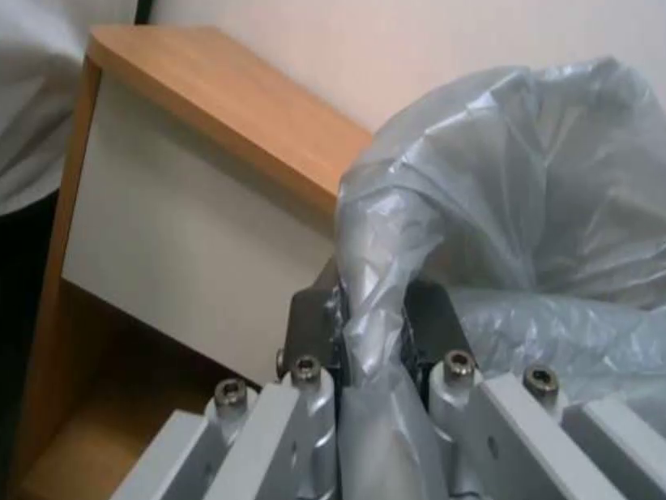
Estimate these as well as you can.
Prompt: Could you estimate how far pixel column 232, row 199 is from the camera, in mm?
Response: 318 millimetres

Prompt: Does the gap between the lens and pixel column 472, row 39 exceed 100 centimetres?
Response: no

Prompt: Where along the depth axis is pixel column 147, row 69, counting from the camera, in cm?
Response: 27.9 centimetres

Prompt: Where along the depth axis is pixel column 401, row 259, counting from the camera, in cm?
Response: 13.1 centimetres

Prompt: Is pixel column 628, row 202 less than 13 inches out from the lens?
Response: yes

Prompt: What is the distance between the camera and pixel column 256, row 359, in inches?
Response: 14.3 inches

